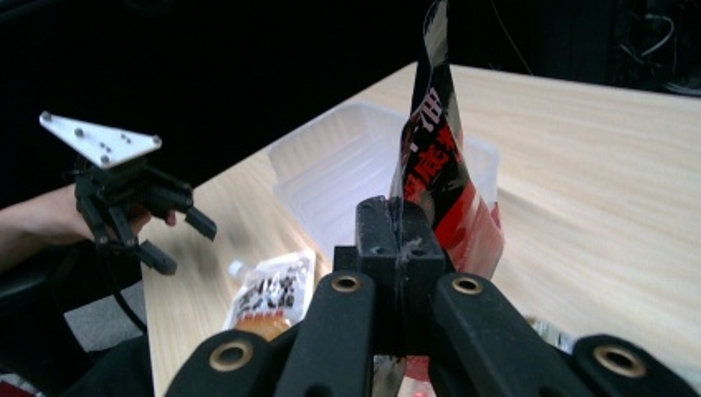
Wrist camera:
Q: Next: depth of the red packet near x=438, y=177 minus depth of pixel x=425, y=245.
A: approximately 2.6 centimetres
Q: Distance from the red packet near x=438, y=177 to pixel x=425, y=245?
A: approximately 3.2 centimetres
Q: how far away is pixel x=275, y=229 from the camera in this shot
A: approximately 44.3 centimetres
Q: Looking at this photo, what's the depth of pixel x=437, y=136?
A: approximately 9.6 centimetres
